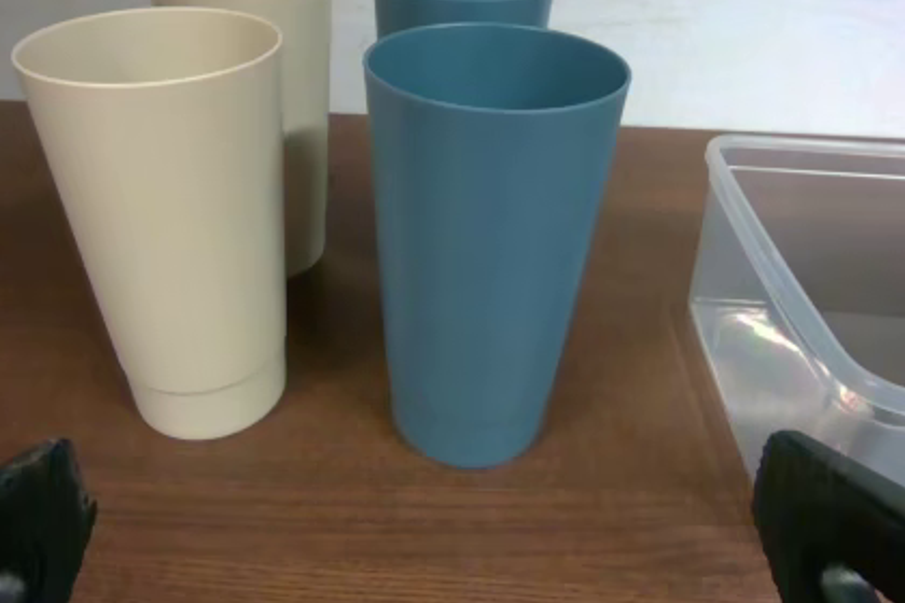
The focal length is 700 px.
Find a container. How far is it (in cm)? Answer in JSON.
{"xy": [837, 214], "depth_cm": 36.4}
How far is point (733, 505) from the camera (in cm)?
28.6
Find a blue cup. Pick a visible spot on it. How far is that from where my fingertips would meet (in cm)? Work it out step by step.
Where the fingertips would meet: pixel (421, 473), depth ≈ 9.5 cm
Blue cup: pixel (496, 145), depth ≈ 20.5 cm
Forward = object depth - fingertip depth = 20.5 - 9.5 = 11.0 cm
Right of the fingertips ≈ 2.1 cm
Down from the fingertips ≈ -5.7 cm
Distance = √(forward² + right² + down²) = √(11.0² + 2.1² + (-5.7)²) = 12.6 cm
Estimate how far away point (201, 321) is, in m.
0.269
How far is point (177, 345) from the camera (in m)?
0.274
